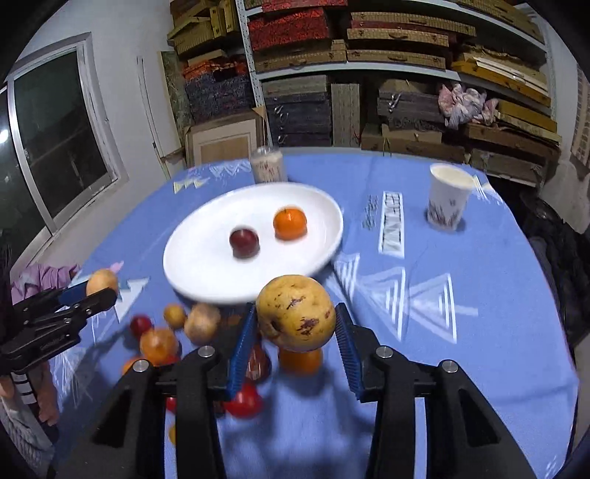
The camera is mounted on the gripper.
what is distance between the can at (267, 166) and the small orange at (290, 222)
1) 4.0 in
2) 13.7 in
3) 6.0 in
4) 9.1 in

3

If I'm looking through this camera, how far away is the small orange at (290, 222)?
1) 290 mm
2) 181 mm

1

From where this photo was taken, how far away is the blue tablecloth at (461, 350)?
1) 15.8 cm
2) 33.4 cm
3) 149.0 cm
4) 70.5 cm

1

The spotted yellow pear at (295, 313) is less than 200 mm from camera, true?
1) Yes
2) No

1

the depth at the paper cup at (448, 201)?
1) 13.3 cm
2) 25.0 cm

2

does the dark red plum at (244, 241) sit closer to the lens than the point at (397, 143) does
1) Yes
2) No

1

